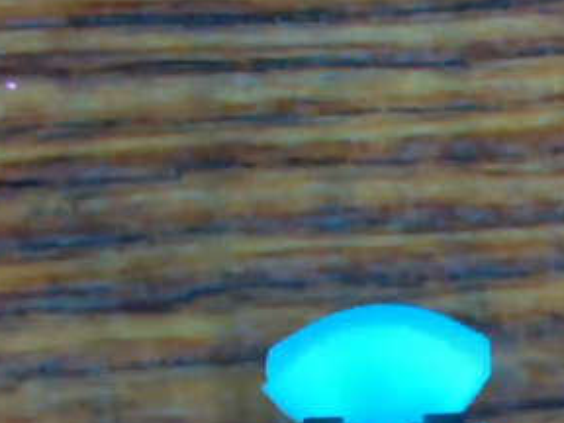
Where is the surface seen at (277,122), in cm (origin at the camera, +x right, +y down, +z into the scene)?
(-0.2, -2.8, 28.1)

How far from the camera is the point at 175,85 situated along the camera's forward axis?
28.4 cm

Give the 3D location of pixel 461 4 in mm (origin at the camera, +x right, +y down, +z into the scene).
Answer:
(56, -65, 273)

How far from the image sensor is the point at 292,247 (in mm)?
283

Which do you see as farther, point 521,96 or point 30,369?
point 30,369

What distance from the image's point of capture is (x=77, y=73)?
11.32 inches

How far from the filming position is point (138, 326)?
0.950ft

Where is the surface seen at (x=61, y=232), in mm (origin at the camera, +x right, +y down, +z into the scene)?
(-69, 6, 291)

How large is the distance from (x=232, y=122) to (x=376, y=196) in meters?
0.05

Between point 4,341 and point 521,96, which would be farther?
point 4,341

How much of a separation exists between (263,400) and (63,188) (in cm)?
9.2

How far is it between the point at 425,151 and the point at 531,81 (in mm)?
40

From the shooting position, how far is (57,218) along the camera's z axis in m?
0.29

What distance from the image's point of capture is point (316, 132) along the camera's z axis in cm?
28.0

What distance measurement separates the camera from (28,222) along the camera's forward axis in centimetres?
29.2

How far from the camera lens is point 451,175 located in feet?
0.91

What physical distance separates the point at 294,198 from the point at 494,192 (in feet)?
0.21

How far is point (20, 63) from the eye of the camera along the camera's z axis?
0.950 feet

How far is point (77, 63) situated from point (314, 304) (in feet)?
0.35

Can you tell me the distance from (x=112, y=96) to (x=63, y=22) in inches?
1.08
